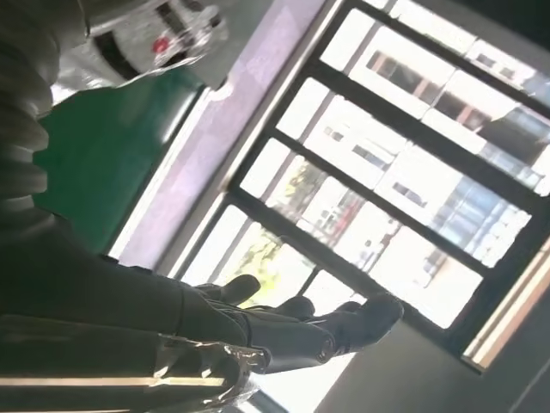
Camera-to-surface at 453,78 range (meters)? Just the number.

2.42

At what distance from the camera does the surface at 417,138 appear (meters)? Just the number.

2.47

How much is the distance from the surface at 417,138 to the surface at 451,192 (meters)? Just the number.

0.43

